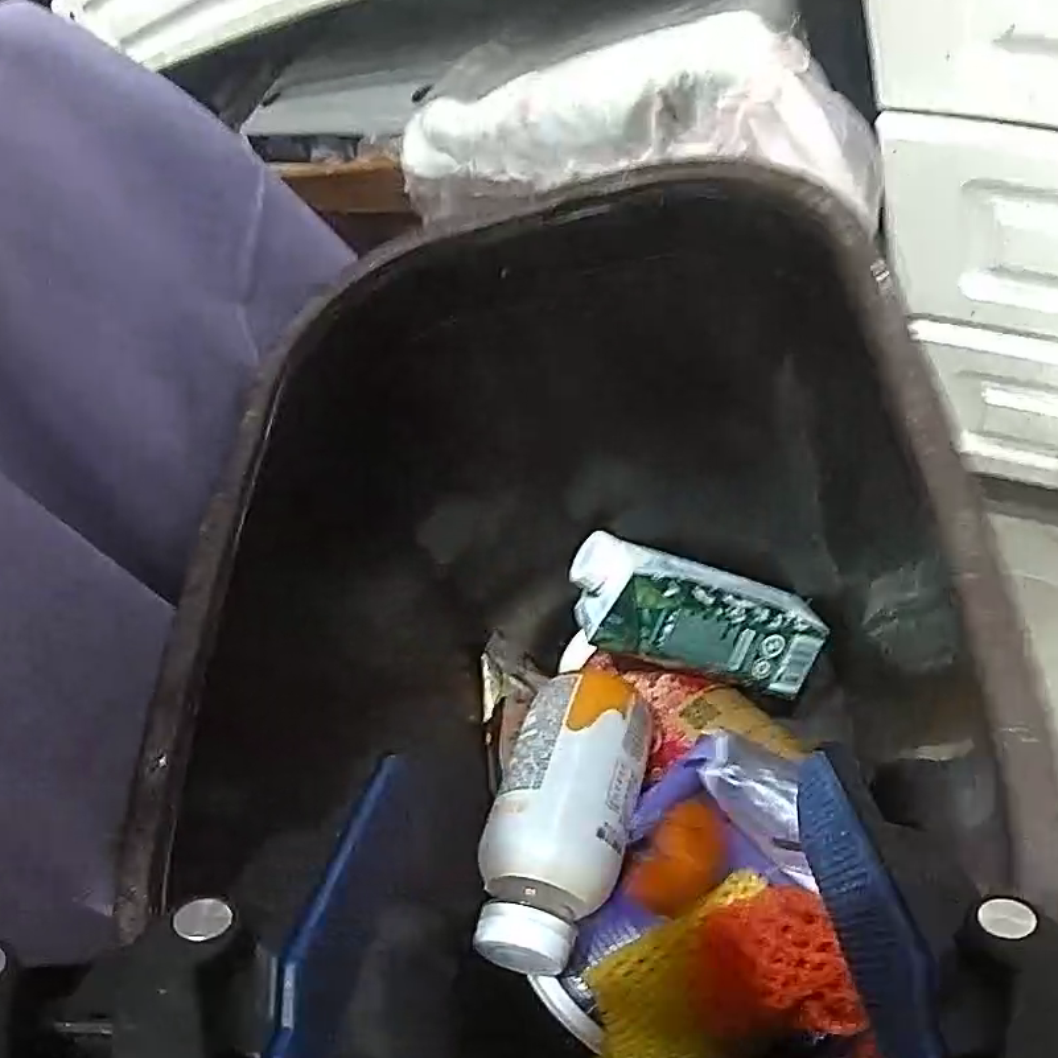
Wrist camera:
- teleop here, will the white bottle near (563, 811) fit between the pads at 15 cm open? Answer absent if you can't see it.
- yes
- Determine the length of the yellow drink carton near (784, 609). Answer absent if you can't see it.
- absent
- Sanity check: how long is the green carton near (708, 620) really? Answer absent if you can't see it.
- It measures roughly 13 cm.
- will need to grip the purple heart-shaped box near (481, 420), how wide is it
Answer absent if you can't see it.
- absent
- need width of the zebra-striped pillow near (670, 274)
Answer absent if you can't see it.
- absent
